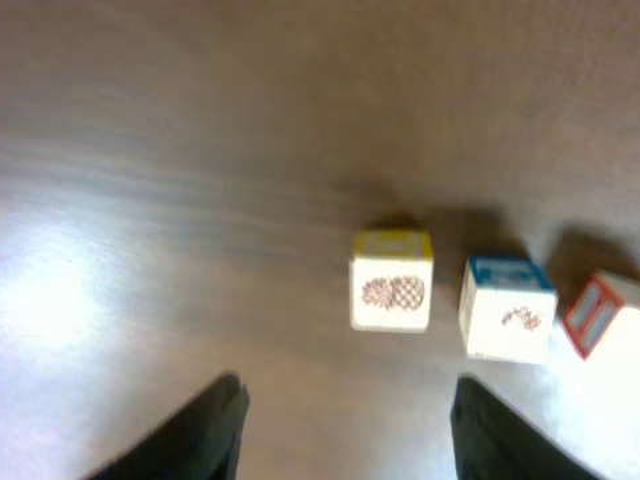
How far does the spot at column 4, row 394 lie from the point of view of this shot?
roughly 10.5in
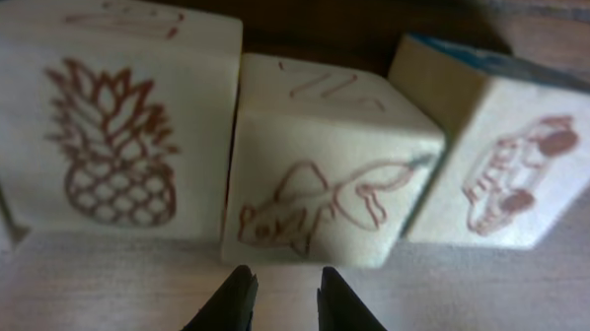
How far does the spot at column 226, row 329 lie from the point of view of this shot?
roughly 2.4in
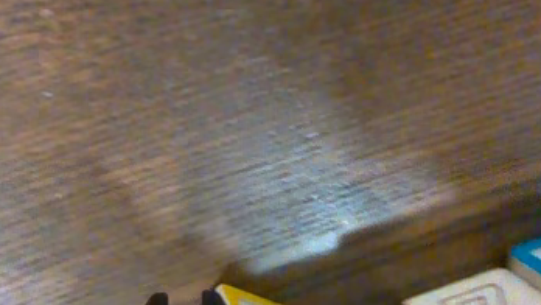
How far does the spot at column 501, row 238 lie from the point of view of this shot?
roughly 5.7in
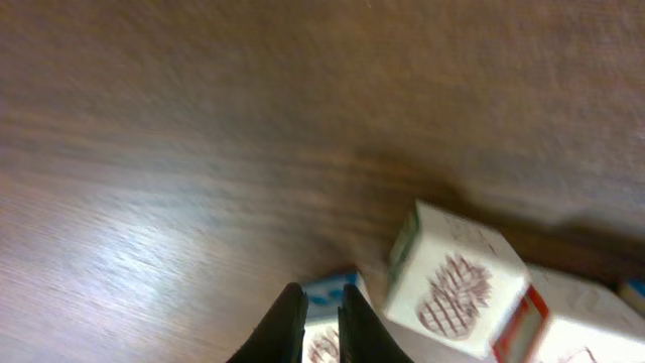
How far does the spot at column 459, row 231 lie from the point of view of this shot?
roughly 3.9in
